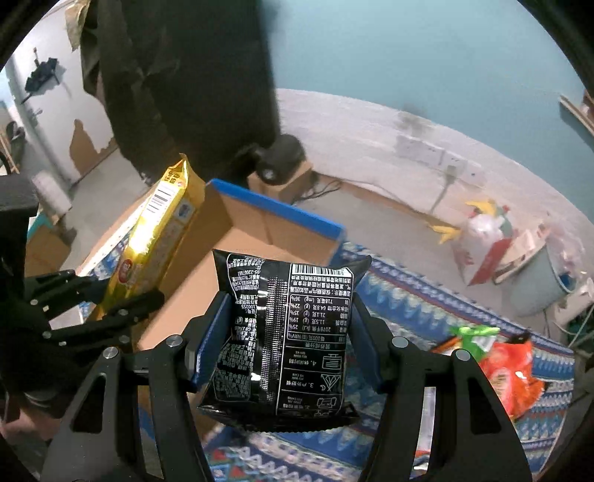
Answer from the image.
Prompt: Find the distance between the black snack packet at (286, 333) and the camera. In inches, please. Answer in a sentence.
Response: From the lens, the black snack packet at (286, 333) is about 3.8 inches away.

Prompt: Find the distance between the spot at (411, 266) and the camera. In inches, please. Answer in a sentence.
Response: From the lens, the spot at (411, 266) is about 28.8 inches away.

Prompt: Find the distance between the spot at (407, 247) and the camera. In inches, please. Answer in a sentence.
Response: From the lens, the spot at (407, 247) is about 30.5 inches away.

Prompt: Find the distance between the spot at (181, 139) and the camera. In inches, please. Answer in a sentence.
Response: From the lens, the spot at (181, 139) is about 22.9 inches away.

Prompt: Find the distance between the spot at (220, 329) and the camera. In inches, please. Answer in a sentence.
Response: From the lens, the spot at (220, 329) is about 3.5 inches away.

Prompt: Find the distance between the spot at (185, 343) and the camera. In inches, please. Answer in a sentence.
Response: From the lens, the spot at (185, 343) is about 2.8 inches away.

